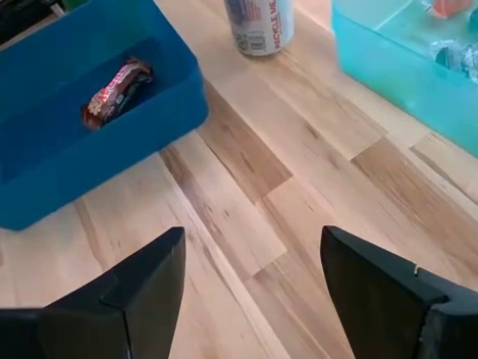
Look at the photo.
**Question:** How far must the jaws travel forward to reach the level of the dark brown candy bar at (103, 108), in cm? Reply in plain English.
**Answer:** The axial distance from the jaws to the dark brown candy bar at (103, 108) is 25.1 centimetres.

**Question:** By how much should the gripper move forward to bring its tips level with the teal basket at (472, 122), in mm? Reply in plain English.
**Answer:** Counting only the direction the gripper points, the teal basket at (472, 122) is ahead of the jaw tips by 142 millimetres.

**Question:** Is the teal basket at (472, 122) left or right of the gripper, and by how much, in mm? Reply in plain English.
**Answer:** The lateral shift required before the jaws line up with the teal basket at (472, 122) is 167 millimetres to the right.

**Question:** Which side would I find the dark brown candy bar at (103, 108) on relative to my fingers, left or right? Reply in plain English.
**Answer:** Aligning the TCP with the dark brown candy bar at (103, 108) requires a shift to the left.

